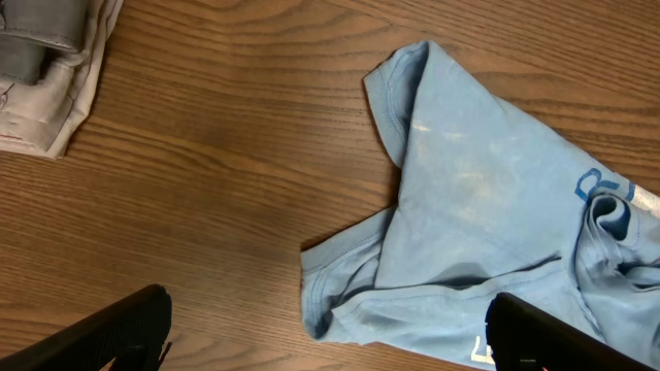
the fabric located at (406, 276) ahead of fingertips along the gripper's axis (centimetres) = 13.4
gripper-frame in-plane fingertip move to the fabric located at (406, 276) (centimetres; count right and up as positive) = (5.9, -10.7)
